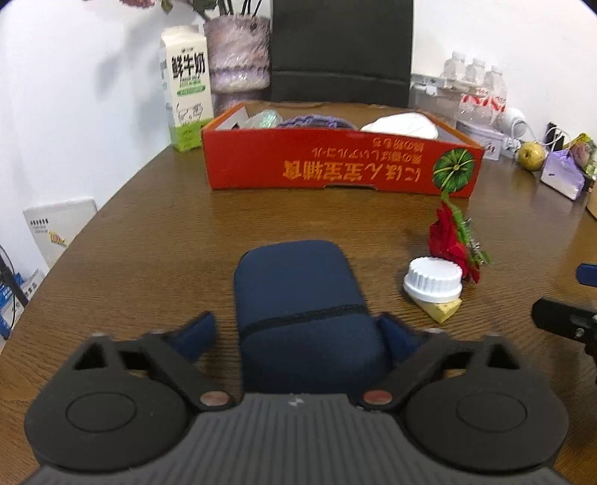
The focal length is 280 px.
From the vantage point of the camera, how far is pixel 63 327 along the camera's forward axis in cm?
14.7

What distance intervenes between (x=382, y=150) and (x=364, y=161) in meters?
0.02

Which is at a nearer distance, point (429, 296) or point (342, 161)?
point (429, 296)

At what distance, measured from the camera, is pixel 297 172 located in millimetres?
293

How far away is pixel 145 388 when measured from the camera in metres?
0.06

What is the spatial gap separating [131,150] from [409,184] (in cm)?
65.7

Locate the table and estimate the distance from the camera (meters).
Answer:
(149, 243), 0.231 meters

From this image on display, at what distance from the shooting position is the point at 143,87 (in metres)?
0.50

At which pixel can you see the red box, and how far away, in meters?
(335, 168), 0.289 meters

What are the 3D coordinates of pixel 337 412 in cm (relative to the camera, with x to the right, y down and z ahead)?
(0.9, 3.7, 5.5)

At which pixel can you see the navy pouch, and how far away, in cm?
(298, 298), 14.5 cm

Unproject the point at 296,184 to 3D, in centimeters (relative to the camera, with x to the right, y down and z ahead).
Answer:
(-0.1, -7.1, 30.3)

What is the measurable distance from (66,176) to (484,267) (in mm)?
988

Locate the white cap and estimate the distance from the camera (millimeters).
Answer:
[433,280], 157 millimeters

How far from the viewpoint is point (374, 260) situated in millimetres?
211

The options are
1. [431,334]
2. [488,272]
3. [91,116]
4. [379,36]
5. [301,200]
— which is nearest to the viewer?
[431,334]

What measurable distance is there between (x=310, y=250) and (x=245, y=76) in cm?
39.2

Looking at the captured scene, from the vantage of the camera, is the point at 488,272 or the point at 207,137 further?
the point at 207,137

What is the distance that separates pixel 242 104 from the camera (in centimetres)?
43.6

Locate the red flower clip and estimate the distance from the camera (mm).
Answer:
(453,243), 169 mm

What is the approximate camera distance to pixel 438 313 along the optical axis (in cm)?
15.6

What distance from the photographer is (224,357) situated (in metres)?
0.14
